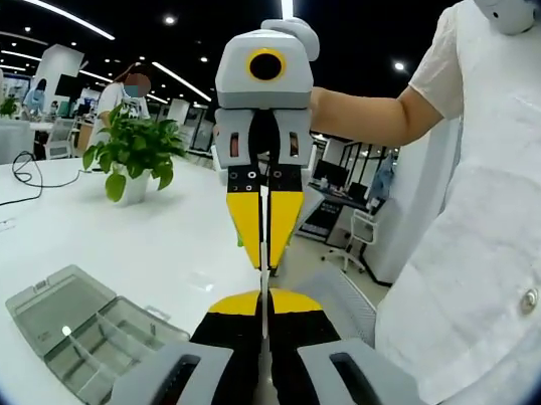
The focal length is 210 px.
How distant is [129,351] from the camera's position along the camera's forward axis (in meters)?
0.175

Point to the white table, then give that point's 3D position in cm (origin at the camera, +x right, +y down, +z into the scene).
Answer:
(139,239), at (-31.8, 9.3, 43.9)

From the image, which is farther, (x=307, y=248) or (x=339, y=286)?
(x=307, y=248)

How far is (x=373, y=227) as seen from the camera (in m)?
2.205

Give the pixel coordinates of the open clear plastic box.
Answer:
(88,330)

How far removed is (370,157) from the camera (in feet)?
15.306

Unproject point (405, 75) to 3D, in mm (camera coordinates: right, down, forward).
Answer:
(2225, -2029, 2463)

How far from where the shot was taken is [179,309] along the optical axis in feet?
0.972

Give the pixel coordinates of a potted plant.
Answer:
(133, 153)

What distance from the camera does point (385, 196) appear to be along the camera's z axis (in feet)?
8.178

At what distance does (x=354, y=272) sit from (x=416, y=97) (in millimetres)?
2488

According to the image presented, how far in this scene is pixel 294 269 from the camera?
2.074 metres

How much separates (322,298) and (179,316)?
0.222m

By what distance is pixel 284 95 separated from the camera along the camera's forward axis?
155 millimetres

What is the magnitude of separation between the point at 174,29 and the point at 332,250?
15.812 ft

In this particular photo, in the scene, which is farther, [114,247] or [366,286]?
[366,286]

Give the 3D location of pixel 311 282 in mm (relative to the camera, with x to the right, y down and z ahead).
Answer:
(64, 126, 311)

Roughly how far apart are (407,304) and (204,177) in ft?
4.726

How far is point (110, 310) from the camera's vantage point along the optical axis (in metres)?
0.190

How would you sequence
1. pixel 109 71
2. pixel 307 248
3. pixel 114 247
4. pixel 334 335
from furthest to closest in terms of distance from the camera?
pixel 109 71, pixel 307 248, pixel 114 247, pixel 334 335
